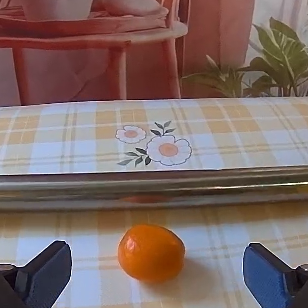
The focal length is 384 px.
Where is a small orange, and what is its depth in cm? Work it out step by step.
Position in the image: (151, 252)
Edge pixels: (121, 238), (181, 269)
Apparent size = √((181 − 121)² + (269 − 238)²) = 68 px
Real size ≈ 4.1 cm
Depth = focal length × real size / apparent size = 384 × 4.1 / 68 = 23.2 cm
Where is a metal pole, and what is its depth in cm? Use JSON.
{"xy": [163, 183], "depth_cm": 26.1}
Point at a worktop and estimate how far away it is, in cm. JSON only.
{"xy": [40, 140], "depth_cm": 33.2}
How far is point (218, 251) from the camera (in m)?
0.249
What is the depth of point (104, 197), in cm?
25.9
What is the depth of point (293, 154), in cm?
32.7
